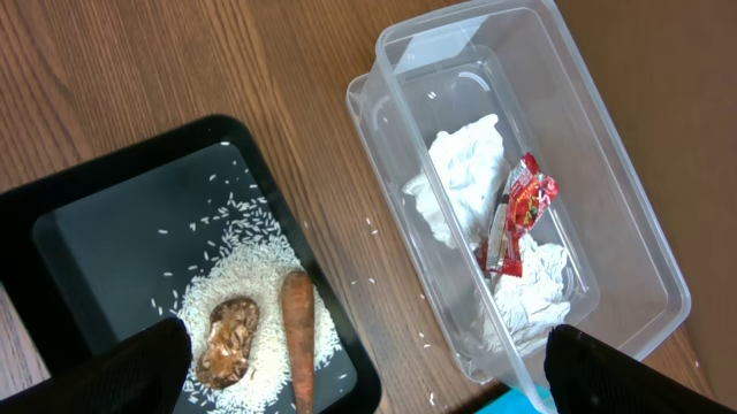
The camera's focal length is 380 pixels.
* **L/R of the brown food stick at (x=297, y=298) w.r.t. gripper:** left
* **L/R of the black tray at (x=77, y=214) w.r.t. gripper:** left
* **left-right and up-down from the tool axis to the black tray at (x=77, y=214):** left by 8.8 inches and down by 2.3 inches
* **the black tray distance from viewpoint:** 11.2 inches
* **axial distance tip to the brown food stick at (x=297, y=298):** 6.4 inches
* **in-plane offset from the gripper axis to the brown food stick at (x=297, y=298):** left by 2.2 inches and down by 4.8 inches
